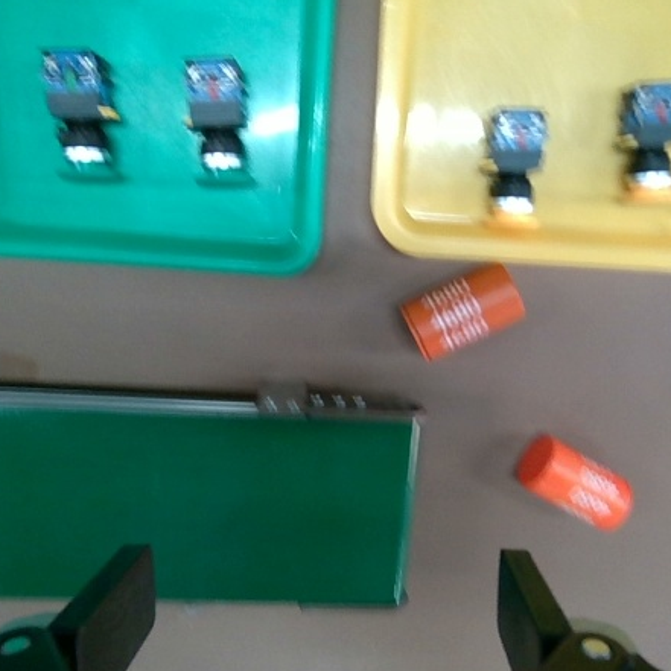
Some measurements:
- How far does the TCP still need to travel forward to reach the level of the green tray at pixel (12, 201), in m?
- around 0.268 meters
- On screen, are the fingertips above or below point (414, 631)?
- above
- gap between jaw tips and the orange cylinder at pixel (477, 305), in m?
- around 0.288 meters
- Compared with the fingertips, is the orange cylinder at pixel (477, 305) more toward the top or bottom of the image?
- top
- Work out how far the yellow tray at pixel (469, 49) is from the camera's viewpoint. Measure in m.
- around 0.404 meters
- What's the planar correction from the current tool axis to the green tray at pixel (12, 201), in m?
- left 0.239 meters / up 0.134 meters
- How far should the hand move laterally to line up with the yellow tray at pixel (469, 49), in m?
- right 0.082 meters
